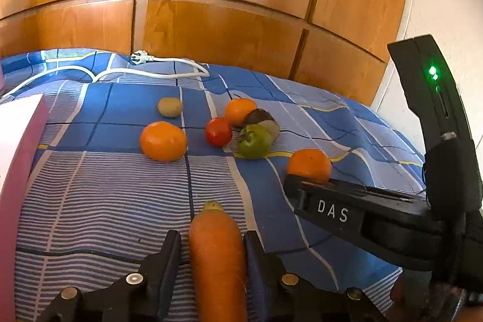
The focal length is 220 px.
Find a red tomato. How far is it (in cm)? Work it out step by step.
Pixel: (219, 133)
Edge pixels: (206, 137), (230, 127)
Size in the image = √((230 − 206)² + (137 − 127)²) = 26 px
Physical size ≈ 2.5 cm
Distance = focal length × physical size / size in the image = 220 × 2.5 / 26 = 21.2 cm
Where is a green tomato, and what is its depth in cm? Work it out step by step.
Pixel: (255, 140)
Edge pixels: (254, 124), (254, 158)
Size in the image = 158 − 124 = 34 px
Physical size ≈ 3.2 cm
Distance = focal length × physical size / size in the image = 220 × 3.2 / 34 = 20.7 cm
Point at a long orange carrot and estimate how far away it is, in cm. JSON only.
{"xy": [215, 240], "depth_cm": 10.8}
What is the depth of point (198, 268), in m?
0.104
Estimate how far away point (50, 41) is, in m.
0.316
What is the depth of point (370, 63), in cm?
49.5
